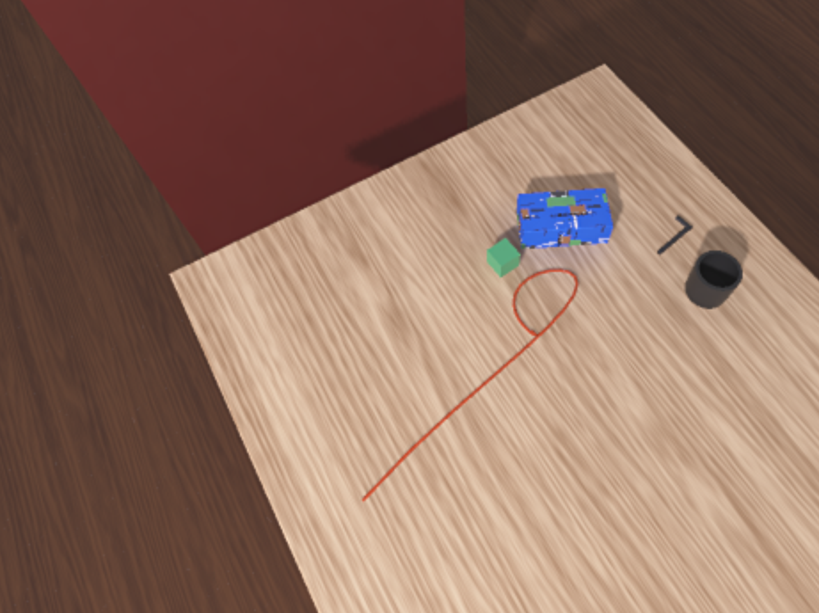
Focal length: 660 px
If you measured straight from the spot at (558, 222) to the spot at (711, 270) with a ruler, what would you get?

15.4 cm.

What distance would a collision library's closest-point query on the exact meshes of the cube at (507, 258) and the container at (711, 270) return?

16.0 cm.

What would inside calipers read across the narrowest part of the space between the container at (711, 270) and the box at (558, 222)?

8.2 cm.

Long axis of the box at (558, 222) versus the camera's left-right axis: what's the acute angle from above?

2°.

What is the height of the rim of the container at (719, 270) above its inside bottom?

3.2 cm.

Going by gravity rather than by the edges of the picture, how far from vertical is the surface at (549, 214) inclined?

90°.

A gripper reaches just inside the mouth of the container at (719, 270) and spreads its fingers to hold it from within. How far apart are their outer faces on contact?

3.5 cm.

